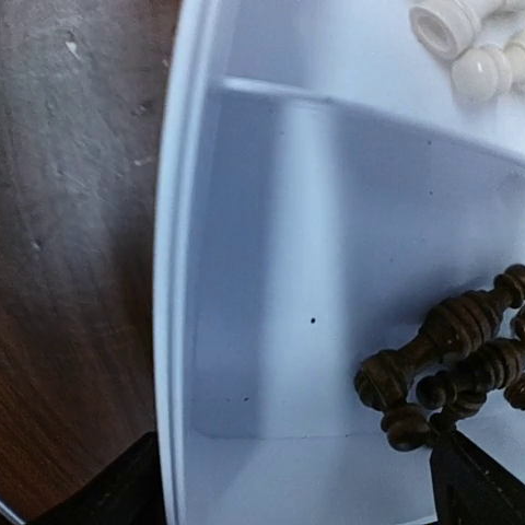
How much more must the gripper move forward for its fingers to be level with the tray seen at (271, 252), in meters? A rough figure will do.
about 0.02 m
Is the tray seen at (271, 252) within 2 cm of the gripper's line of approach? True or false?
false
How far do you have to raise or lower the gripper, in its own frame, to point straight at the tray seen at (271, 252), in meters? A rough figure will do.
up: 0.05 m
